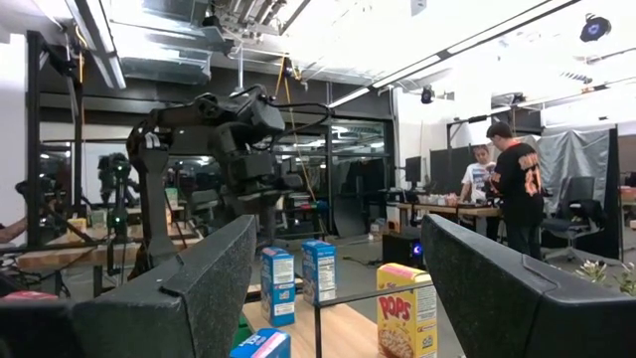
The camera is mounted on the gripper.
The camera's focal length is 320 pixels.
[INFO] the yellow box seen at (407,308) side-to-side offset from the gripper axis: 11.1 cm to the right
[INFO] gripper-frame up/down to the yellow box seen at (407,308): 26.1 cm down
[INFO] remaining TCP advance to the yellow box seen at (407,308): 24.6 cm
